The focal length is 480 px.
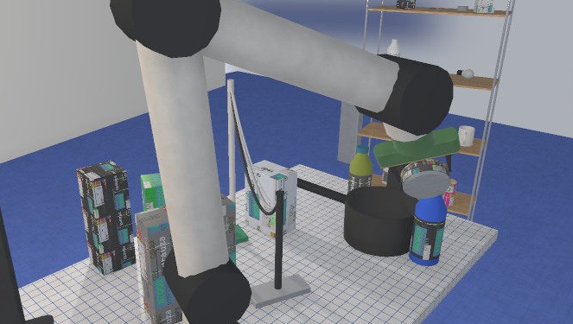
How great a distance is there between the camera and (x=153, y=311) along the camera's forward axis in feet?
2.72

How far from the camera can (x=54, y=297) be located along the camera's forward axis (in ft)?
2.98

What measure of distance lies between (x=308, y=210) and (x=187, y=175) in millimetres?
696

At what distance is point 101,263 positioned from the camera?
0.97 metres

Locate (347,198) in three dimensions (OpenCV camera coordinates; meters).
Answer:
(0.144, 0.086, 1.148)

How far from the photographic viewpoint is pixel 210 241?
0.66 meters

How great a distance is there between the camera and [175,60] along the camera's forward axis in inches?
21.75

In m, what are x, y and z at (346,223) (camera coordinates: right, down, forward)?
(0.137, 0.142, 1.125)

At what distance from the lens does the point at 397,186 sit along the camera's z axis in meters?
2.33

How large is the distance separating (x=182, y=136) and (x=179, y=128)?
1.2 cm

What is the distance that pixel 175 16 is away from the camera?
519 mm

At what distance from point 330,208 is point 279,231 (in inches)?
16.63

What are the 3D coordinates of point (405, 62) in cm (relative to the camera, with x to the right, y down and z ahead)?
(17.1, -14.2, 70.3)

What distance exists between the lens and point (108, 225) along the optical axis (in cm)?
95.0

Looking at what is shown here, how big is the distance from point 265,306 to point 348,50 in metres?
0.51

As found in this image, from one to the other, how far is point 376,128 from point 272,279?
1794 millimetres

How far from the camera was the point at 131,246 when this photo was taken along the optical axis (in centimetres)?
100.4
